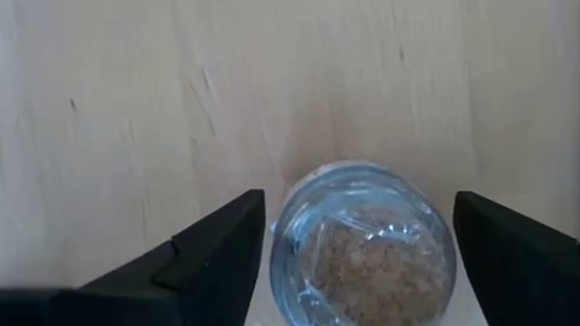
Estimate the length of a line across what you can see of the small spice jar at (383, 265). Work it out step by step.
Real size ≈ 4.2 cm
Edge pixels: (273, 250), (454, 276)
Apparent size = √((454 - 273)² + (276 - 250)²) = 183 px
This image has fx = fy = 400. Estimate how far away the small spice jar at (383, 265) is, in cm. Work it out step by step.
Depth = focal length · real size / apparent size = 400 · 4.2 / 183 = 9.2 cm
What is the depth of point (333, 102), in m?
0.129
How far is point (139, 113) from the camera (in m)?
0.125
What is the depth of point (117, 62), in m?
0.124
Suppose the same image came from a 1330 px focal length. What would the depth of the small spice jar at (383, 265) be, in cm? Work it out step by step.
Depth = focal length · real size / apparent size = 1330 · 4.2 / 183 = 30.5 cm
